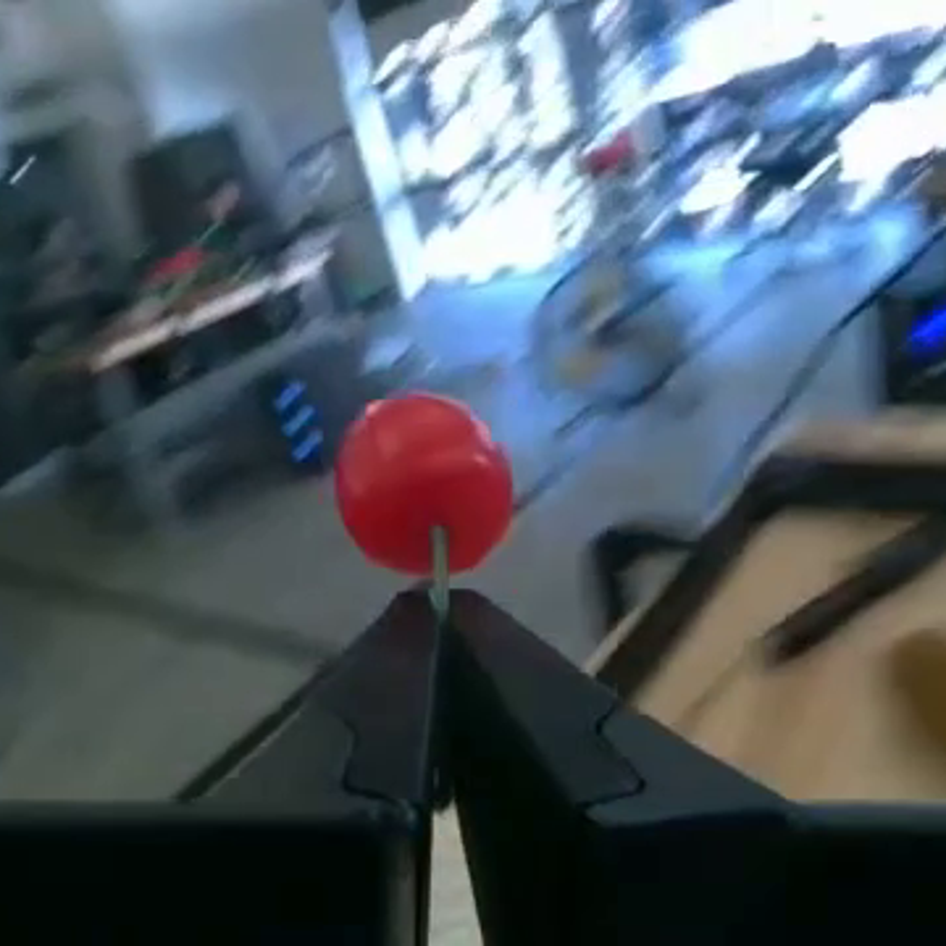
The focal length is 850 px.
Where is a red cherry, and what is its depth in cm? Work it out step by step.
Location: (421, 461)
Endpoints: (337, 484), (511, 484)
Span in pixels = 511 - 337 = 174 px
Physical span ≈ 2.4 cm
Distance from the camera = focal length · physical span / span in pixels = 850 · 2.4 / 174 = 11.7 cm
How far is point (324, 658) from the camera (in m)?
2.484
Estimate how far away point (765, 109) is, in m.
3.712
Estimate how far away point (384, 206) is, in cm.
447.6
